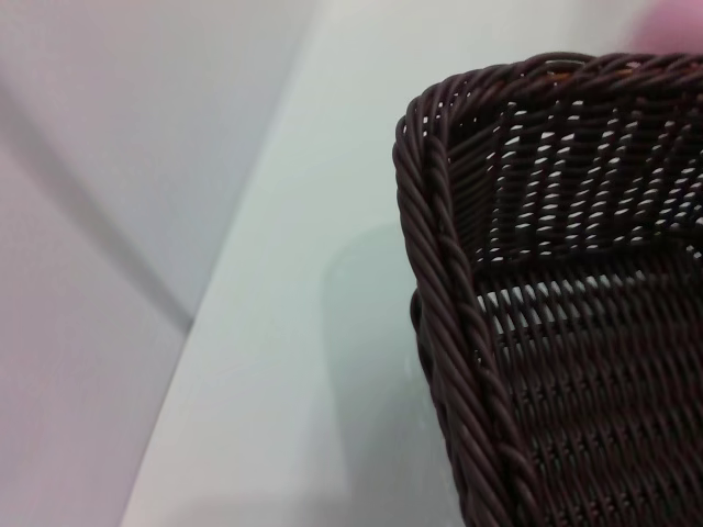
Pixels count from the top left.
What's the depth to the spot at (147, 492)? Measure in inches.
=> I'd say 13.7 inches.
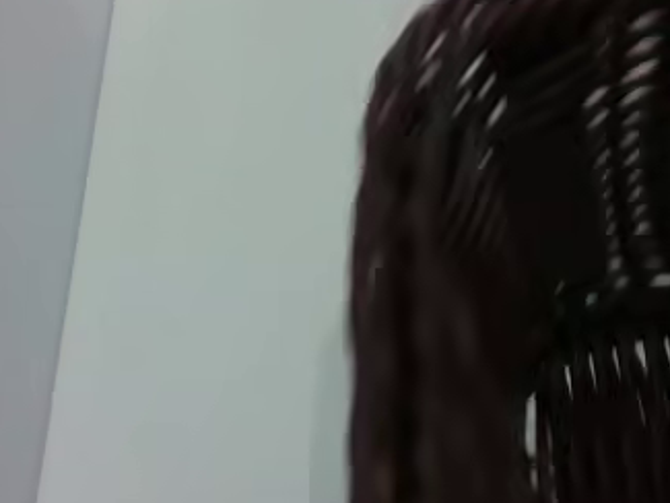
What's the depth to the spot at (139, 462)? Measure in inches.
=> I'd say 15.3 inches.
